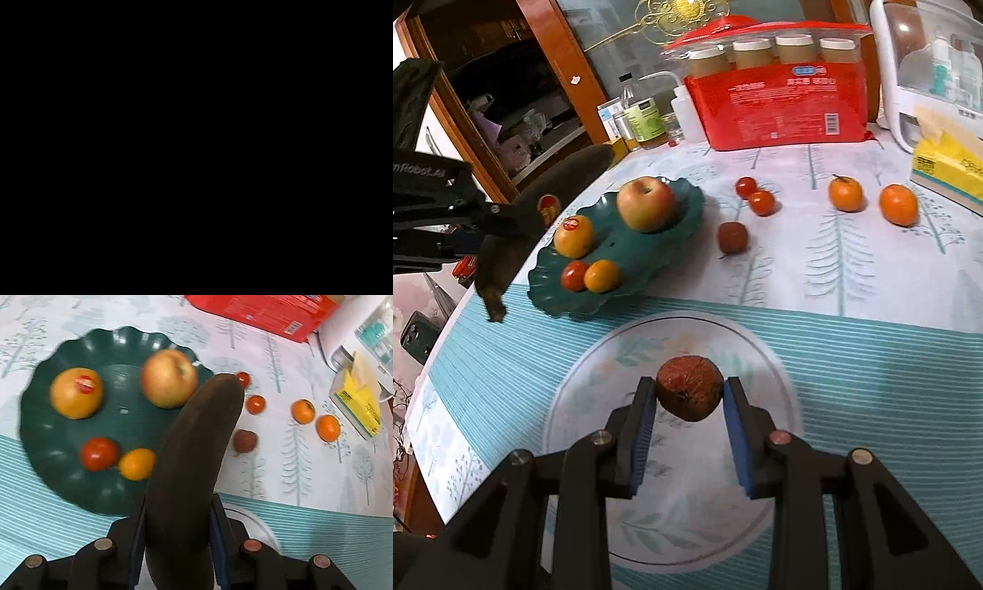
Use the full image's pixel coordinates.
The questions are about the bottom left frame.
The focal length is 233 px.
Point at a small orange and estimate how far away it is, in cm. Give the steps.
Location: (138, 464)
Edge pixels: (130, 479), (141, 448)
Size in pixels = √((141 − 130)² + (479 − 448)²) = 33 px
True size ≈ 3.2 cm
Depth = focal length × true size ÷ size in pixels = 233 × 3.2 ÷ 33 = 22.6 cm
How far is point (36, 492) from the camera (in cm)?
20.9
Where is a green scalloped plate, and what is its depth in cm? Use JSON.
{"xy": [50, 428], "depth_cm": 22.9}
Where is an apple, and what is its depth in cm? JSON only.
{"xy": [170, 383], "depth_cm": 23.1}
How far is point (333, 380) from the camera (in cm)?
41.9
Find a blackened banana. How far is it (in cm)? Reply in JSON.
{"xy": [194, 466], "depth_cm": 10.2}
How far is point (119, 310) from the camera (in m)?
0.34
